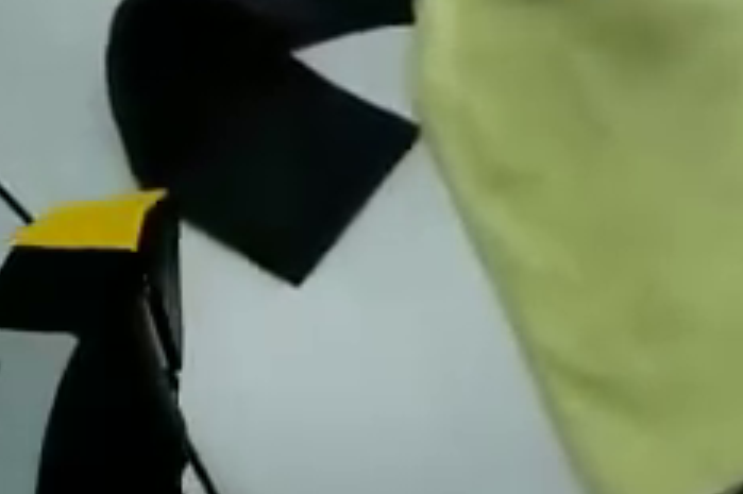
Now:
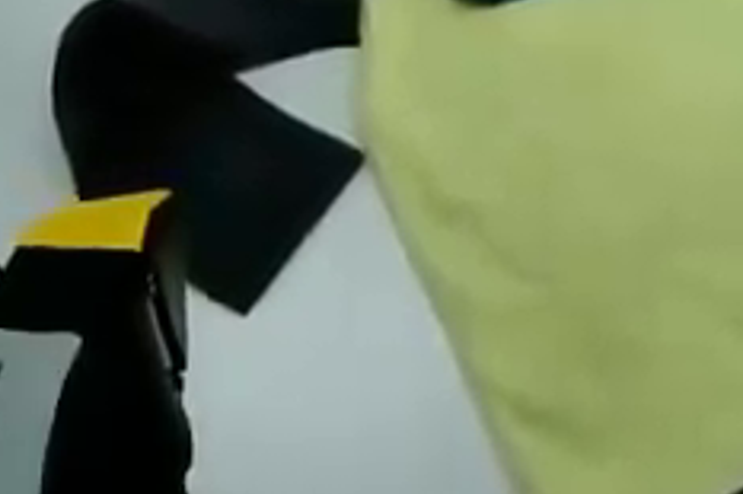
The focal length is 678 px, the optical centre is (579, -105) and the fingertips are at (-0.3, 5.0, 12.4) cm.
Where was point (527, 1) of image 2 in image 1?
out of view
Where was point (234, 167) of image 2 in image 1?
[288, 142]
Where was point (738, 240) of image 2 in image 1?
out of view
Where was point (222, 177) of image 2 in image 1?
[276, 151]
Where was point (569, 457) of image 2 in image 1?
[622, 423]
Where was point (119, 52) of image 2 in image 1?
[174, 29]
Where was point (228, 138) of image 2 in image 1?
[282, 113]
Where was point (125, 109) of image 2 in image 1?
[180, 86]
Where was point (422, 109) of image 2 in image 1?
[475, 85]
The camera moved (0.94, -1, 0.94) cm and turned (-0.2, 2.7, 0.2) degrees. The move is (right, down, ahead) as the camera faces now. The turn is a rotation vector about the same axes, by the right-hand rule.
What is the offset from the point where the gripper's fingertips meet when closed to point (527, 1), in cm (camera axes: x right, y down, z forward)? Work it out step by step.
Match in image 1: out of view, so can't triangulate
Depth: about 34.6 cm
Right of the camera = (x - centre x) * depth / focal length = (527 - 579) * 34.6 / 678 = -2.7 cm
Down from the camera = (y - centre y) * depth / focal length = (1 - (-105)) * 34.6 / 678 = 5.4 cm
From the fingertips = (right, down, depth) - fingertips = (-2.7, 5.4, 34.6) - (-0.3, 5.0, 12.4) = (-2.4, 0.4, 22.2) cm
Between the fingers? no
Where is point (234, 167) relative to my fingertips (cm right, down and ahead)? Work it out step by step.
Match in image 1: (288, 142)
Lens distortion: too large to triangulate
Depth: about 23.2 cm
Right of the camera: about -14.0 cm
Down from the camera: about 11.0 cm
From the fingertips = (right, down, depth) - fingertips = (-14.0, 11.0, 23.2) - (-0.3, 5.0, 12.4) = (-13.7, 6.0, 10.8) cm
Between the fingers? no
